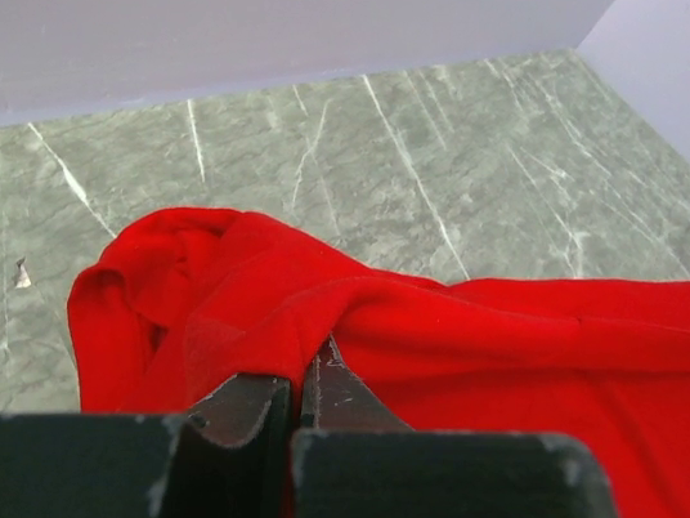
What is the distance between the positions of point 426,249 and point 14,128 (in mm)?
242

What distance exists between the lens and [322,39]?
0.36 meters

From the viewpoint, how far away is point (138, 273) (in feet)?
0.75

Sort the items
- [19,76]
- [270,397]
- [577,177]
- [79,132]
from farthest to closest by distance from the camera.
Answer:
1. [577,177]
2. [79,132]
3. [19,76]
4. [270,397]

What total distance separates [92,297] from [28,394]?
4.7cm

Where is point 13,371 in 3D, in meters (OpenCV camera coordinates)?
(-0.133, 0.045, 0.194)

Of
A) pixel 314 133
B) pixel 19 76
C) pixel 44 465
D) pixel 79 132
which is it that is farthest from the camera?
pixel 314 133

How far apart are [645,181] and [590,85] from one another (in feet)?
0.46

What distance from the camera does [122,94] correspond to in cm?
29.2

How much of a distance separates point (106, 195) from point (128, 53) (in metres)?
0.08

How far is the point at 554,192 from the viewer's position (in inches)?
16.23

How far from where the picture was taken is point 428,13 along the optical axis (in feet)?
1.33

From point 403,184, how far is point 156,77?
17.0 cm

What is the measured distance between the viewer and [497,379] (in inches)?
10.95

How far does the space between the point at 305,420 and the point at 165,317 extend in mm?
163

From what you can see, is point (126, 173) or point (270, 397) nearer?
point (270, 397)

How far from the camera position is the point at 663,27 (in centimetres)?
55.1

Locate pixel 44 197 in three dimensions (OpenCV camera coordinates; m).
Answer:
(-0.148, -0.030, 0.242)

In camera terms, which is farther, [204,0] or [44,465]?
[204,0]

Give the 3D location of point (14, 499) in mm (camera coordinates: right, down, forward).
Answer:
(-20, 15, 29)

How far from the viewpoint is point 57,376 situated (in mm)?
200

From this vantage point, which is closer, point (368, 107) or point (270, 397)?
point (270, 397)

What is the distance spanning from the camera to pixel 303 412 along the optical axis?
8.4 centimetres
